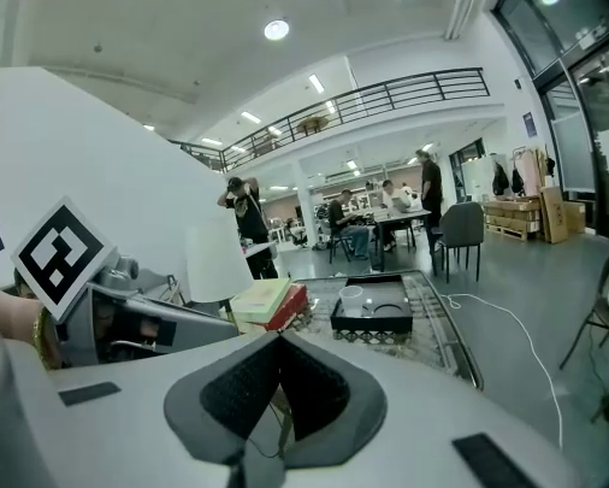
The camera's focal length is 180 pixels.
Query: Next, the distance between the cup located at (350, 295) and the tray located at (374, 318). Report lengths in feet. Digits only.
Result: 0.3
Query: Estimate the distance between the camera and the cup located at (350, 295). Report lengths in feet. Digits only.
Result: 1.8
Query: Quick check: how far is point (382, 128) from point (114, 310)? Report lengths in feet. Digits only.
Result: 15.8
